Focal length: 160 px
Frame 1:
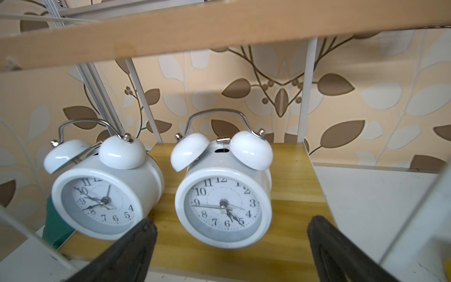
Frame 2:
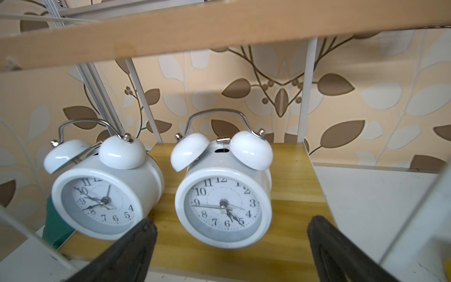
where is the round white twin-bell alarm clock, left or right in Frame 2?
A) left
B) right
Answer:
A) left
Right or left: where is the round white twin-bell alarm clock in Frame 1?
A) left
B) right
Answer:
A) left
